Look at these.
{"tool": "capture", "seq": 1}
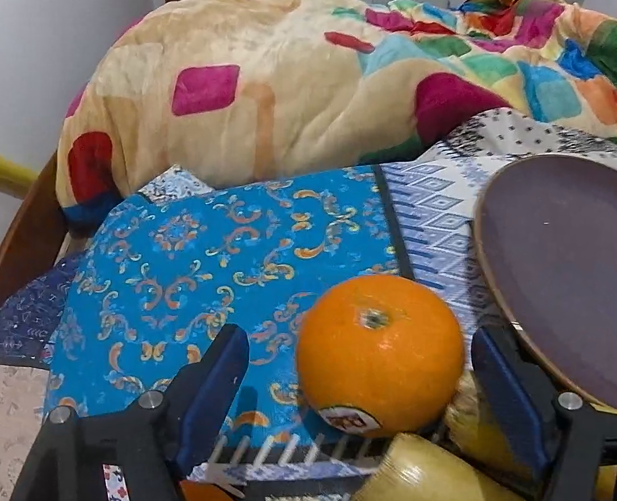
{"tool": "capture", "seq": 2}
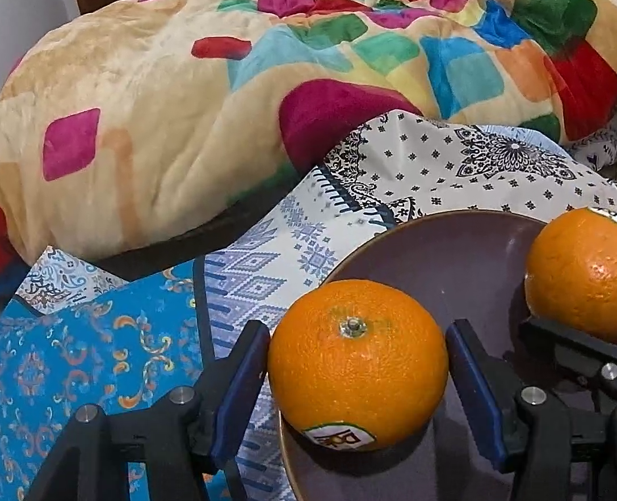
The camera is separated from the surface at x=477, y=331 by 15.0 centimetres.
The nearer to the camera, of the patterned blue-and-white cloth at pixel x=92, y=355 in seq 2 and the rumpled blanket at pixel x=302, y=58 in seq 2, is the patterned blue-and-white cloth.
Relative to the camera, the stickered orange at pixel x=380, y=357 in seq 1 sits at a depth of 9.9 centimetres.
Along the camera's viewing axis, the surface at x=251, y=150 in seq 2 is 31.6 centimetres out.
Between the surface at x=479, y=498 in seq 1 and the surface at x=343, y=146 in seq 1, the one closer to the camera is the surface at x=479, y=498 in seq 1.
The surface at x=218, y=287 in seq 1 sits 18.0 centimetres from the camera.
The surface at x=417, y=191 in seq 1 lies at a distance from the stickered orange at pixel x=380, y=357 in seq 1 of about 14.3 centimetres.
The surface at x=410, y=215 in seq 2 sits 20.0 centimetres from the camera.
